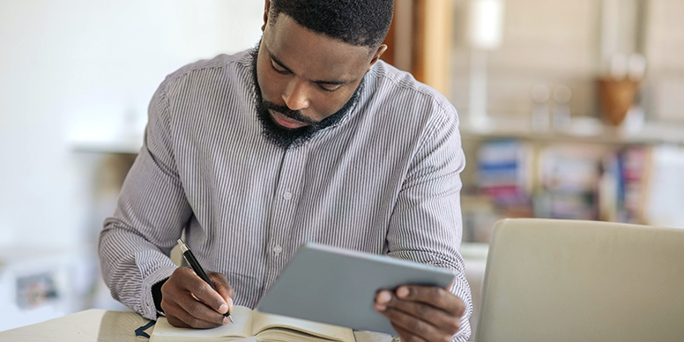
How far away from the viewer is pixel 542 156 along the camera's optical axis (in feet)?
14.8

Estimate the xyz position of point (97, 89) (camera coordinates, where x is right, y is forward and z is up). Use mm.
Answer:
(-1081, 3010, 360)

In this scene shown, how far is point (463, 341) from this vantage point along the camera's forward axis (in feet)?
3.71

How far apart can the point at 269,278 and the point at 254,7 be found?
303 centimetres

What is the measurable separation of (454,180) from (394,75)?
26 centimetres

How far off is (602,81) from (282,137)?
12.2 ft

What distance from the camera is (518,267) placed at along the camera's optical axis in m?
1.15

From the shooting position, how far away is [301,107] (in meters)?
1.14

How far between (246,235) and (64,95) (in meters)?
1.79

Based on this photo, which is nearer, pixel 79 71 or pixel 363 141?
pixel 363 141

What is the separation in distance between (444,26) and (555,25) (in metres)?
0.90

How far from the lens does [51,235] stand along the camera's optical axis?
278cm

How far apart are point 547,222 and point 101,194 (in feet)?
7.99

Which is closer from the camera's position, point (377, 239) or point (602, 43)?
point (377, 239)

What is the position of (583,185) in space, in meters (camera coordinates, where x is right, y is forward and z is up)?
(1.58, 4.44, -0.09)

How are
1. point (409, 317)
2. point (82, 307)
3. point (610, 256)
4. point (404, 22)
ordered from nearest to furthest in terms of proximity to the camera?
point (409, 317), point (610, 256), point (82, 307), point (404, 22)

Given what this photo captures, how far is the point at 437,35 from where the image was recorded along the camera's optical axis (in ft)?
13.3

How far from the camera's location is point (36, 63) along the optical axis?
2.59 m

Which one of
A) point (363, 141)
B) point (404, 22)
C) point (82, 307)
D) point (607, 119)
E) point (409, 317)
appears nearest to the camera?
point (409, 317)

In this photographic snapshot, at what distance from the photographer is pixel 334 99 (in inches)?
46.5

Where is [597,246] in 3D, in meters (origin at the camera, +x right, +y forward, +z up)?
(0.42, 1.13, -0.13)

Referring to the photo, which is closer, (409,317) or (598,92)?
(409,317)

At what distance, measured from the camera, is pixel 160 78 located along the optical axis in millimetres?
3527
